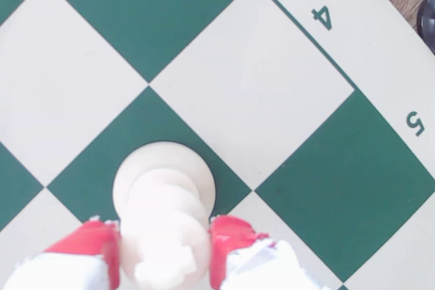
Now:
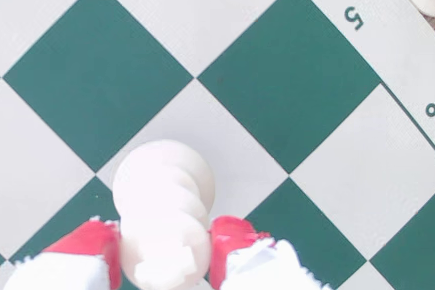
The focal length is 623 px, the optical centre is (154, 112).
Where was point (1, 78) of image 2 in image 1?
[45, 188]
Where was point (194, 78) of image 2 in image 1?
[252, 191]
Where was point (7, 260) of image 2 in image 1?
out of view
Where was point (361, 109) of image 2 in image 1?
[417, 216]
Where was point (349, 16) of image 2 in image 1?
[411, 122]
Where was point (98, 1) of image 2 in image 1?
[150, 108]
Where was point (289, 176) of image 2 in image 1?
[343, 284]
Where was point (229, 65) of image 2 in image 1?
[288, 177]
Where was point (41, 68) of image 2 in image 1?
[89, 179]
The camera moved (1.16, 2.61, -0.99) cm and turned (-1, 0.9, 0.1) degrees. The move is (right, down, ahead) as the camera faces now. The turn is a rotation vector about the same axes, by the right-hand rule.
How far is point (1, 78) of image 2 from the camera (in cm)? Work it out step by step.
Same point in image 1: (45, 188)
Lens distortion: too large to triangulate
Depth ~ 16.7 cm
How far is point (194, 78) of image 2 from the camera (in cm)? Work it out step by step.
Same point in image 1: (252, 191)
Lens distortion: small
With the camera's turn undone = (252, 191) rotated by (1, -0.9, -0.1) degrees = (242, 180)
Disparity in y = 180 - 78 = 102 px
Pixels from centre = 180 - 112 = 68 px
Depth = (focal length * move down - pixels from centre * move ahead) / disparity = (623 * 2.61 - 68 * (-0.99)) / 102 = (1626.03 - (-67.32)) / 102 = 1693.35 / 102 = 16.6 cm
